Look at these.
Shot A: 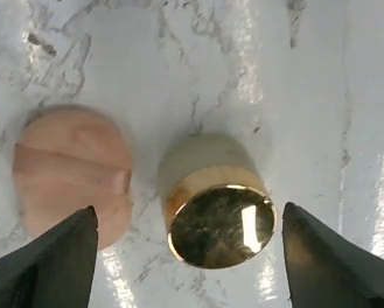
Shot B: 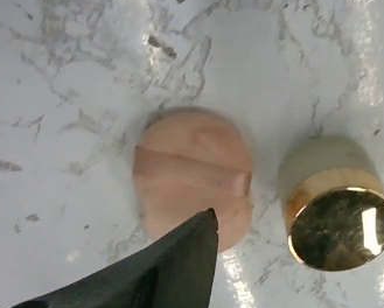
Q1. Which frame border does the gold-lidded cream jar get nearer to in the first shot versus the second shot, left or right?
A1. Left

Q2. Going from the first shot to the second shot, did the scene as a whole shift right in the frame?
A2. Yes

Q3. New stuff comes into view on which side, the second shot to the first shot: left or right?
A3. Right

